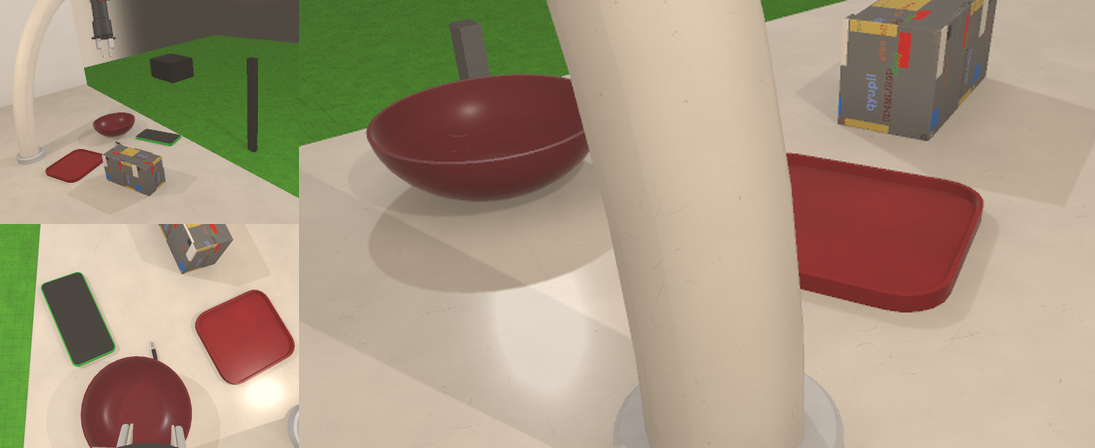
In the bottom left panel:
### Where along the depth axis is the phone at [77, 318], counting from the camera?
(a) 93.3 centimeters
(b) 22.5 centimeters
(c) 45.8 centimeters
c

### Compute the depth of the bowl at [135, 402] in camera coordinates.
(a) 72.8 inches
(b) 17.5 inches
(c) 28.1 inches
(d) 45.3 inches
b

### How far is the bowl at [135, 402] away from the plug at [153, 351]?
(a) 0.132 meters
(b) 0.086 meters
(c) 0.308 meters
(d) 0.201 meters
b

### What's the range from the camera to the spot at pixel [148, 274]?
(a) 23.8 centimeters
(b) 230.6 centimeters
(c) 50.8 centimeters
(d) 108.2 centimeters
c

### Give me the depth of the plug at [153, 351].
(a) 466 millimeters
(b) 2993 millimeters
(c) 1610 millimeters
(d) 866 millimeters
a

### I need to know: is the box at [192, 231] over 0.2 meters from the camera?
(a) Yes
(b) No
a

